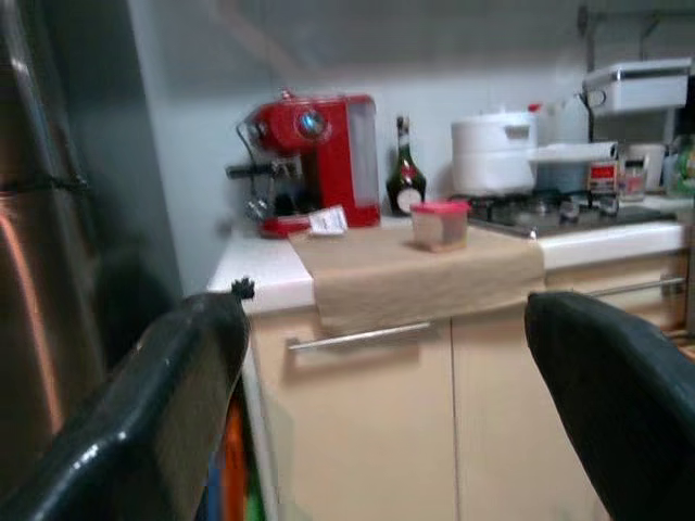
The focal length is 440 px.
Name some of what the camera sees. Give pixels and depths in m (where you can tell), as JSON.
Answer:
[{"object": "white cooker", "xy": [495, 152], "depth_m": 0.934}, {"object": "cream counter", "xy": [413, 271], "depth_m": 0.604}, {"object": "dark steel fridge", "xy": [54, 239]}, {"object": "dark glass bottle", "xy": [405, 173]}, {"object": "pink-lidded tub", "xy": [438, 224], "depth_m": 0.647}, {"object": "red coffee machine", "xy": [310, 156], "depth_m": 0.920}]

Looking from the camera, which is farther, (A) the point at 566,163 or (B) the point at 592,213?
(A) the point at 566,163

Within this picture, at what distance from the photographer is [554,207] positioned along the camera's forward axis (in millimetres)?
873

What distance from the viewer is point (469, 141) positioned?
958 millimetres

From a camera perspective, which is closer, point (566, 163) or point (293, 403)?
point (293, 403)

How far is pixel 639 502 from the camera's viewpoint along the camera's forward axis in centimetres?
6.7

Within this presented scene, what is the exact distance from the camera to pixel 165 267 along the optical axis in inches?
36.42

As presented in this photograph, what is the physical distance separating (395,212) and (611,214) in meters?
0.462

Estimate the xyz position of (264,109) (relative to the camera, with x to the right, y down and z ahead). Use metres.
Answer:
(-0.168, -0.297, 0.865)

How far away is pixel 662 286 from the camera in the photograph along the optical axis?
72.6 cm

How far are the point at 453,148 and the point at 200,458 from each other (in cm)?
102.1

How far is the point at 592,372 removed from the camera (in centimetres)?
7.6

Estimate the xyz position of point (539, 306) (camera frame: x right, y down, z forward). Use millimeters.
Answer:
(41, 10, 96)

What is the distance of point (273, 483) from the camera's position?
24.99 inches

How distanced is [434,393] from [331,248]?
0.290 m

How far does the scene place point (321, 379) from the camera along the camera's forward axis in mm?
623

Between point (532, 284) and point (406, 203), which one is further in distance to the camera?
point (406, 203)

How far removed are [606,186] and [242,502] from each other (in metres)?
1.002
